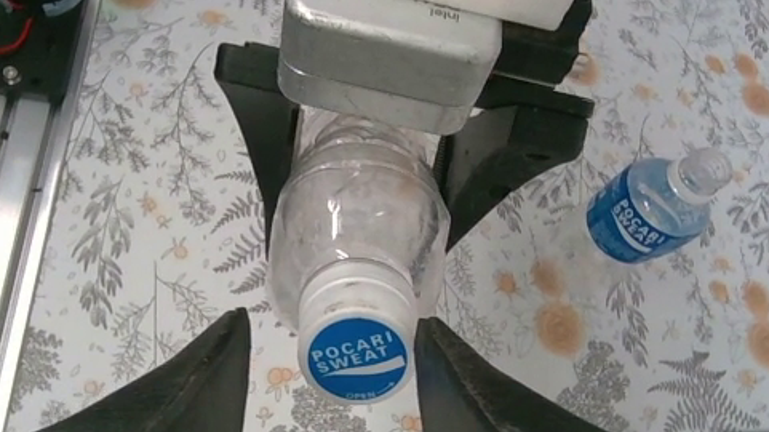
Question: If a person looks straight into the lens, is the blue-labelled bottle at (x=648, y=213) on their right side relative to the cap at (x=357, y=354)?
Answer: no

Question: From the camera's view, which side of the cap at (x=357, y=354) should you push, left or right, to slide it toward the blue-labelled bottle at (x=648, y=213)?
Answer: left

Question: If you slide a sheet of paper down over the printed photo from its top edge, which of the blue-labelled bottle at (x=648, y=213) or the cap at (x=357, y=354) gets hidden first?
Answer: the blue-labelled bottle

